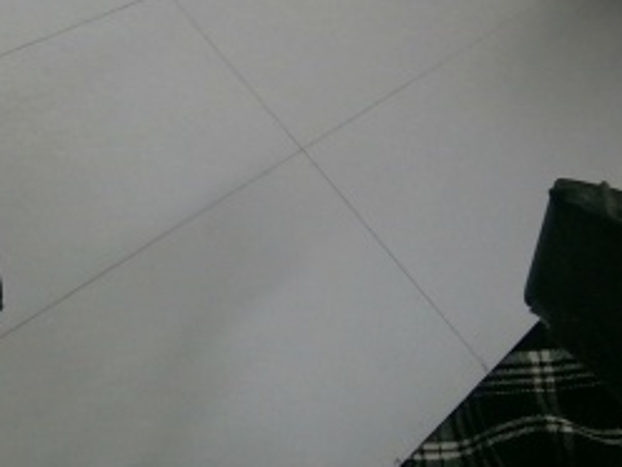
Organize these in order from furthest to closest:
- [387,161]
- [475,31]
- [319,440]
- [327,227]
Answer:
[475,31], [387,161], [327,227], [319,440]

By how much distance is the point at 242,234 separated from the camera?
195mm

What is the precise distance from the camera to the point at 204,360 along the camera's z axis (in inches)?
6.74

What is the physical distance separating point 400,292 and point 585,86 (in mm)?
163

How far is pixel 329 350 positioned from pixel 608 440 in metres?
0.130

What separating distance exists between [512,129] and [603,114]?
0.057 meters

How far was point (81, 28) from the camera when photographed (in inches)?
8.16

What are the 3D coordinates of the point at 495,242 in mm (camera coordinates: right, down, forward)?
(73, 4, 233)

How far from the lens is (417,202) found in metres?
0.228

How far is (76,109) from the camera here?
192 millimetres

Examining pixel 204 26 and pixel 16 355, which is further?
pixel 204 26

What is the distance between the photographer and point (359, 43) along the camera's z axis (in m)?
0.254

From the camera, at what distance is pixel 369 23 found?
0.262 metres

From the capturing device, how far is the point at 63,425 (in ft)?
0.487

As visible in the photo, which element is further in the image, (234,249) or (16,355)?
(234,249)

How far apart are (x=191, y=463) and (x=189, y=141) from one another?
4.47 inches

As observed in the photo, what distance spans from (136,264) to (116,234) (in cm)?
1.3

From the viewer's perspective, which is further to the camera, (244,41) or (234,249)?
(244,41)

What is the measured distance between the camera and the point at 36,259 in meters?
0.165

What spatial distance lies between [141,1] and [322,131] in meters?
0.094

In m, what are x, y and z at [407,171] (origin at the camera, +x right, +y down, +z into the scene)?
(0.038, -0.025, 0.233)

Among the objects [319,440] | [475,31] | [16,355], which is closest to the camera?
[16,355]

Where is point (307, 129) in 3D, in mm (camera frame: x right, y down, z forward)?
(-2, -42, 224)
